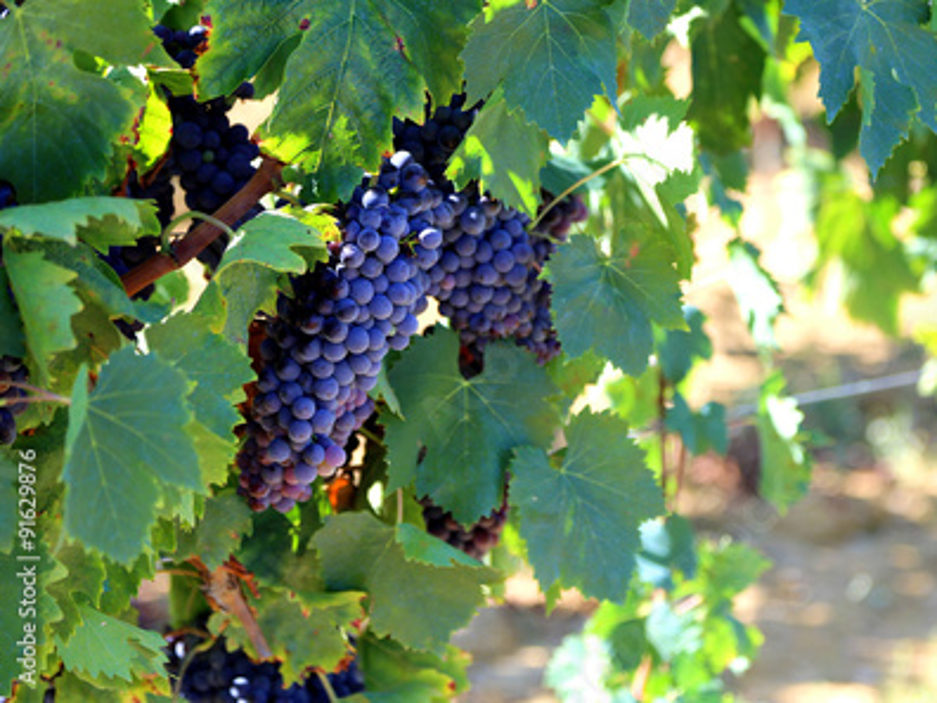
The longest side of the black grape bunch at (x=339, y=334) is approximately 19 centimetres.
The depth of the green grape leaf at (x=871, y=48) is 100 centimetres.
